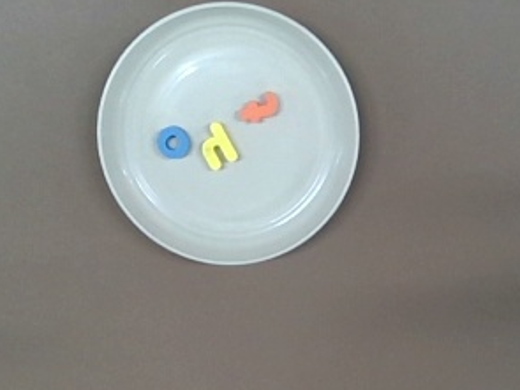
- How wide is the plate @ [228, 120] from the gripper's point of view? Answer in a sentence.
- The plate @ [228, 120] has a width of 7.8 inches.
